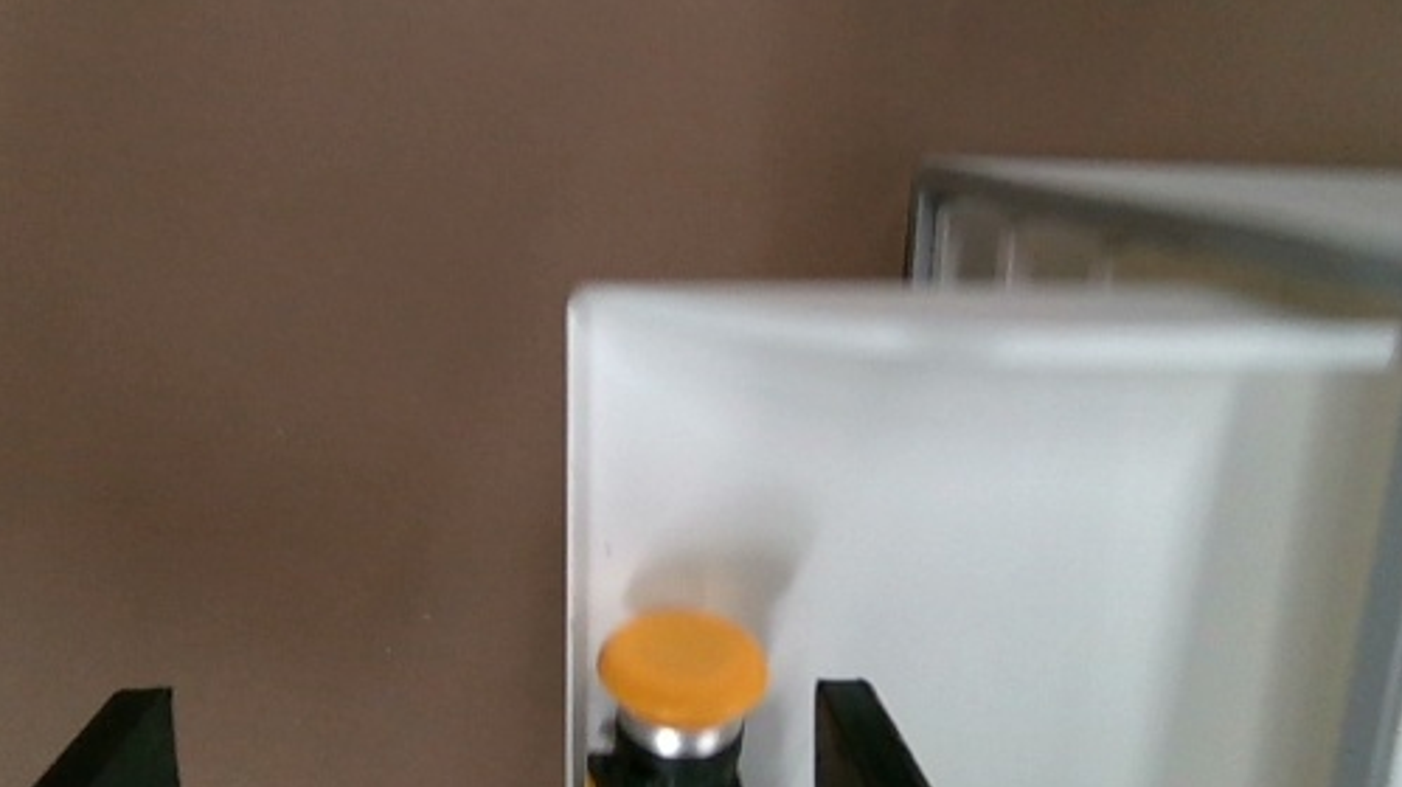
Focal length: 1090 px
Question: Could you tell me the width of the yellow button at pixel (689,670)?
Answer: About 3.6 centimeters, judging by the image.

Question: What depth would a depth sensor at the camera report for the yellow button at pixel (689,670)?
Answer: Roughly 23.7 centimeters from the viewpoint.

